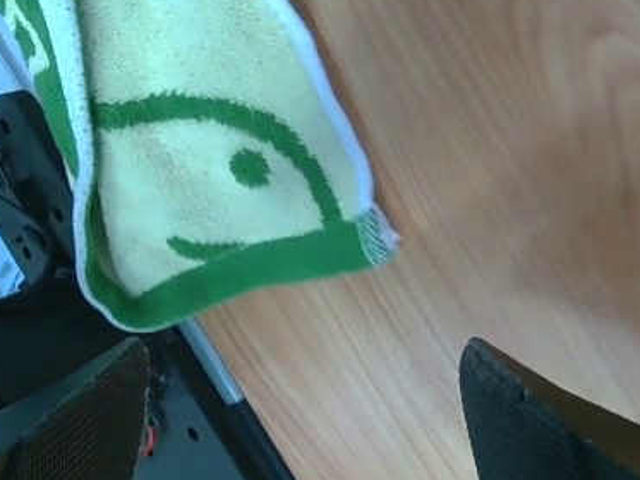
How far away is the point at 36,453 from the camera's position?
8.6cm

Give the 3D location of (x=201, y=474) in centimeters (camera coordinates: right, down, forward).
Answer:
(-4.8, 9.6, 26.7)

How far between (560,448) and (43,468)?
7.0 centimetres

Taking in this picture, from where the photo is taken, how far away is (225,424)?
251 millimetres

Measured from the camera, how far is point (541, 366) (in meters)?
0.166

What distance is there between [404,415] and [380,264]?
0.166 feet

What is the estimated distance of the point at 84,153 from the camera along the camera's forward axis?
0.671 ft

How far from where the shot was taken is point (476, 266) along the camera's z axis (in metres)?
0.167

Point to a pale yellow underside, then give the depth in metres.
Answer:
(181,40), 0.185 metres

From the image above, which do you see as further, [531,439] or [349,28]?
[349,28]

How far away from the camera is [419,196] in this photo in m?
0.169

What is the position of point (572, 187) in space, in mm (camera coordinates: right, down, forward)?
(55, -11, 145)

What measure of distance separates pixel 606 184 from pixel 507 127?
0.024 meters

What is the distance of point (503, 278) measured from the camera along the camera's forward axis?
0.163m

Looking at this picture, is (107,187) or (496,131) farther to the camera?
(107,187)

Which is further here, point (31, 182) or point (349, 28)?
point (31, 182)

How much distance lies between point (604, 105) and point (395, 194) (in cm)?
5.6

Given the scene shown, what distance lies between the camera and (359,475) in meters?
0.225
